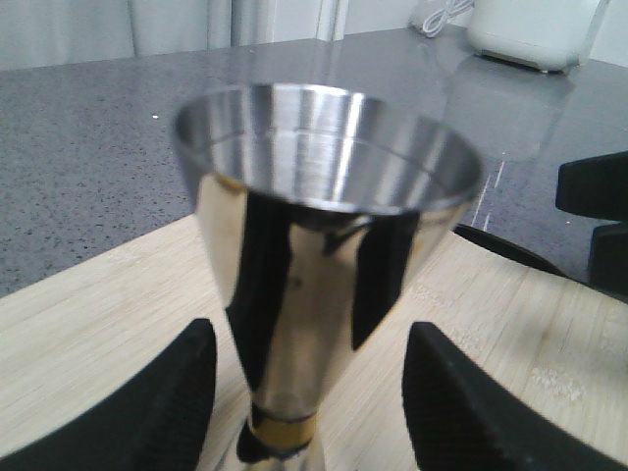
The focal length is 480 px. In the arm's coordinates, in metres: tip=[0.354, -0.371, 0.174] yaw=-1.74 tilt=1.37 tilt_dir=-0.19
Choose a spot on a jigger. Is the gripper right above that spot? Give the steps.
Jigger: pixel (326, 190)
Where the gripper would land: (312, 353)
Gap right in the picture ≈ -0.003 m
Gap up in the picture ≈ -0.005 m (as if seen from straight overhead; perspective puts the point's pixel above the landing spot)
Picture right, in the arm's axes = (cos(yaw), sin(yaw)) = (cos(-1.74), sin(-1.74)) = (-0.168, -0.986)
Picture up, in the arm's axes = (-sin(yaw), cos(yaw)) = (0.986, -0.168)
Move = gap right × picture right + gap up × picture up = -0.003 × (-0.168, -0.986) + (-0.005) × (0.986, -0.168) = (-0.004, 0.004) m
Target = tip + move = (0.354, -0.371) + (-0.004, 0.004) = (0.350, -0.367) m
Distance to move = √((-0.004)² + 0.004²) = 0.006 m
Lined up (within 0.02 m)? 0.006 < 0.02, so yes
